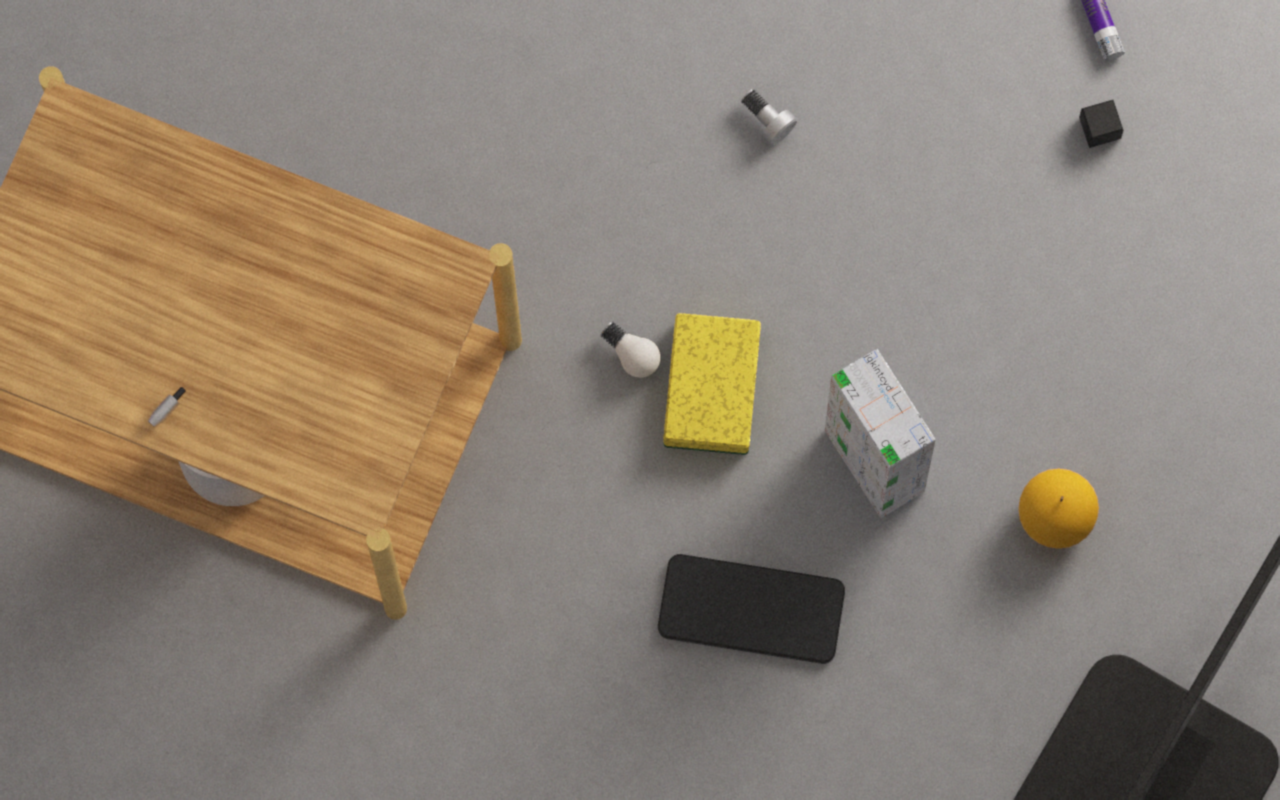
Query: Estimate the camera's range to the surface at 478,387. Round it. Tell me briefly.
Result: Around 4.2 m.
Query: Work out how far the box at 879,433 is from the camera's viewpoint. Round it. Tell me briefly.
Result: Its depth is about 4.0 m.
Query: What's the depth to the phone at 751,608? Round it. Tell me briefly.
Result: 4.2 m, roughly.
